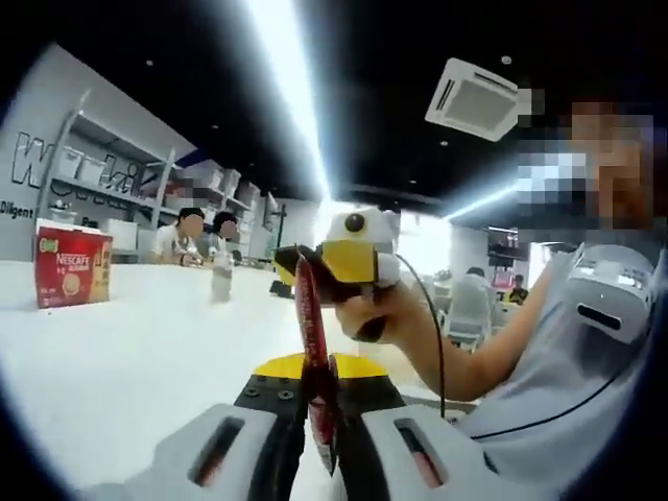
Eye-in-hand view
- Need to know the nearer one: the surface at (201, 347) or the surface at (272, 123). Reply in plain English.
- The surface at (201, 347), I think.
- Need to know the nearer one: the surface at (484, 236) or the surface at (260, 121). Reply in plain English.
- The surface at (260, 121), I think.
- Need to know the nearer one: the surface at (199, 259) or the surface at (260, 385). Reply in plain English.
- The surface at (260, 385), I think.
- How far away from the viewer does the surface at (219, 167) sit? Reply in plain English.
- It's 3.42 m away.
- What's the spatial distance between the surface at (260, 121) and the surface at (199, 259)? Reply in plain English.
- About 2.24 m, straight-line.
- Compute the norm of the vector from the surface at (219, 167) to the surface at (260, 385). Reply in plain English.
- They're about 4.18 m apart.
